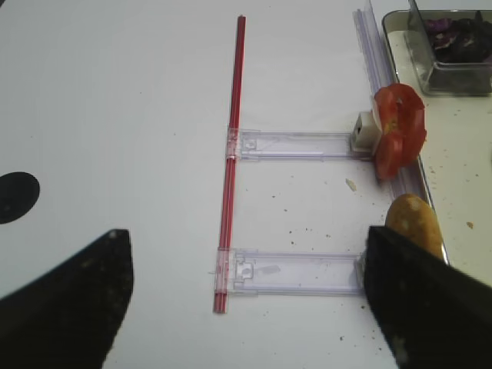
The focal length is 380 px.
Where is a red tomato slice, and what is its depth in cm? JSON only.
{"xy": [390, 149], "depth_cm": 34.2}
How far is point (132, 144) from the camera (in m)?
0.415
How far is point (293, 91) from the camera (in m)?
0.450
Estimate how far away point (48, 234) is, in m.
0.359
